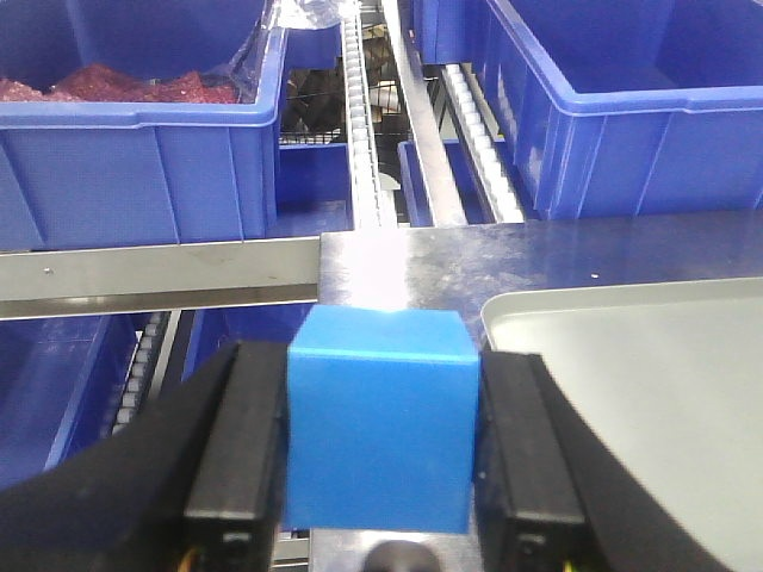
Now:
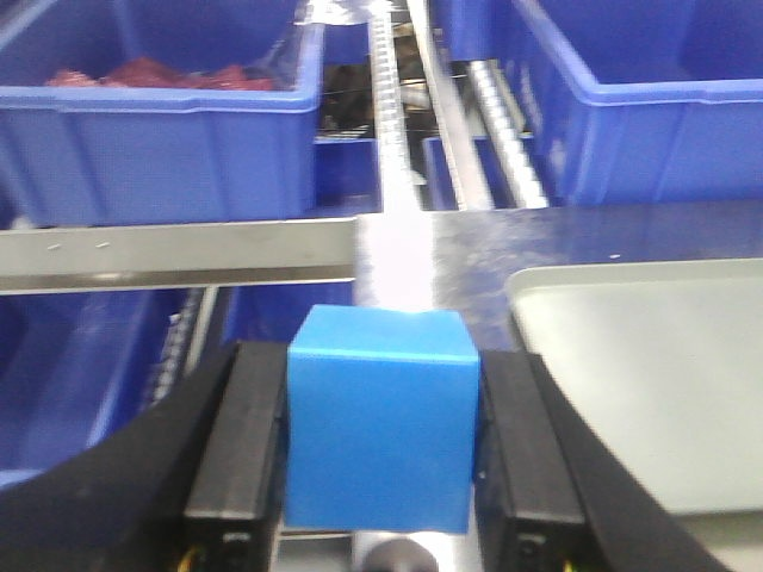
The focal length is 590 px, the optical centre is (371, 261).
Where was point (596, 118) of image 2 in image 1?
[574, 129]
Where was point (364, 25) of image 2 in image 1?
[334, 28]
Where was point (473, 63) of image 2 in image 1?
[447, 67]
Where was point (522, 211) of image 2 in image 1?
[498, 226]
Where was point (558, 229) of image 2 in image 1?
[536, 246]
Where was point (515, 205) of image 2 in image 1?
[491, 220]
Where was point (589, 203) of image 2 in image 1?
[567, 217]
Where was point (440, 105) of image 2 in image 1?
[412, 112]
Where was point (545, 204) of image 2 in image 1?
[522, 218]
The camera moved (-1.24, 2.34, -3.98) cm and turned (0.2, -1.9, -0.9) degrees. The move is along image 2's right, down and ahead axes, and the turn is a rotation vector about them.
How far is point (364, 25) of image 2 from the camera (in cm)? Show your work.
In image 1: (334, 28)
Lens distortion: small
Corrected for the turn = (334, 28) rotated by (-0.2, 1.9, 0.9) degrees = (357, 30)
Parallax in x = 357 - 364 = -7 px, too small to triangulate
Depth ≈ 100.7 cm
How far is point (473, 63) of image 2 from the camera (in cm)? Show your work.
In image 1: (447, 67)
Lens distortion: small
Corrected for the turn = (447, 67) rotated by (-0.2, 1.9, 0.9) degrees = (470, 70)
Parallax in y = 70 - 63 = 7 px, too small to triangulate
Depth ≈ 103.6 cm
